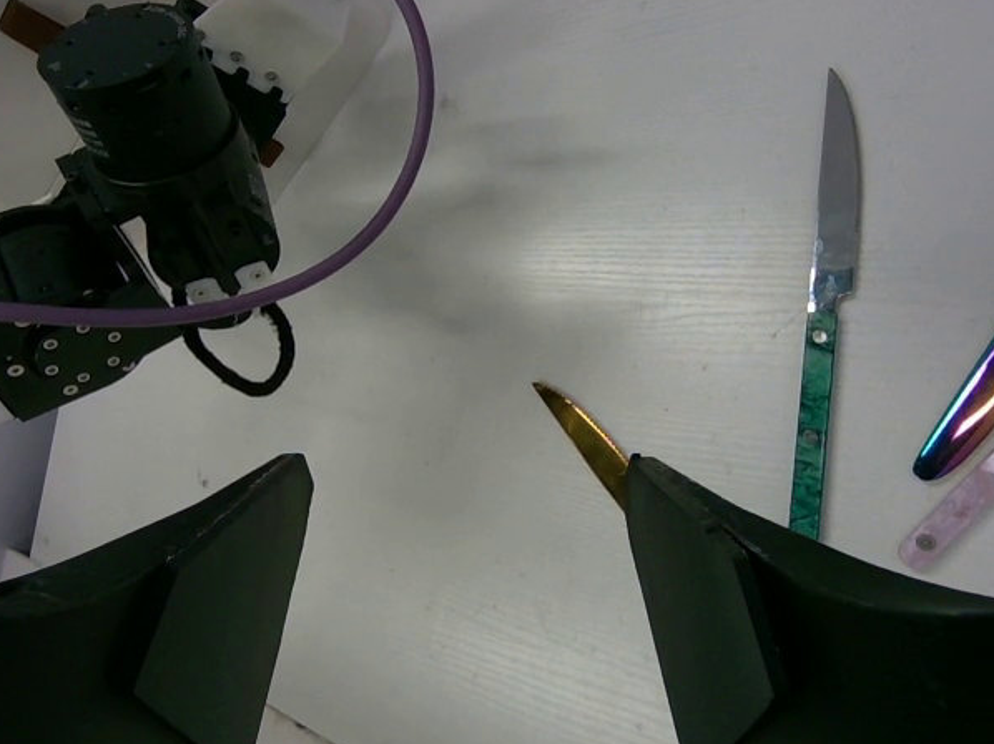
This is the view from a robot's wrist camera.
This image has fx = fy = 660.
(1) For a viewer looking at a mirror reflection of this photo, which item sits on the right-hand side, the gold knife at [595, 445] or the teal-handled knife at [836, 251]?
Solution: the gold knife
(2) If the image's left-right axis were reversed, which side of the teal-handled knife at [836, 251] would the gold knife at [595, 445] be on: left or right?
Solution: right
